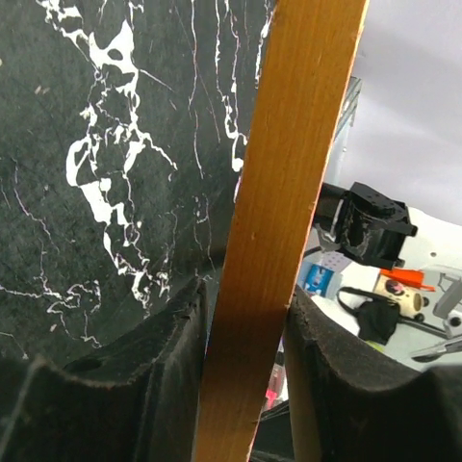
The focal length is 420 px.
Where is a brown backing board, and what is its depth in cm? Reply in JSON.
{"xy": [316, 24], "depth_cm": 9.3}
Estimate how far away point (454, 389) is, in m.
0.032
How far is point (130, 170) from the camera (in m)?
0.218
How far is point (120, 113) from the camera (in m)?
0.196
